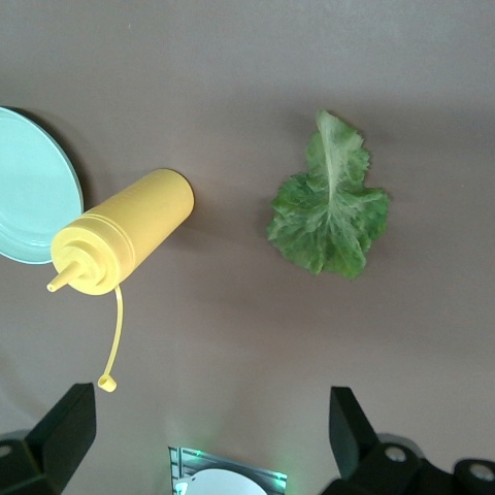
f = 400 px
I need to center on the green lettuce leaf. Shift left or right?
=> Right
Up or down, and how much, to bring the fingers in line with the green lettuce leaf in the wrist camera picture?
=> Up: 62 millimeters
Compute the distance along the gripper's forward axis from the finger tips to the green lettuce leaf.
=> 245 millimeters
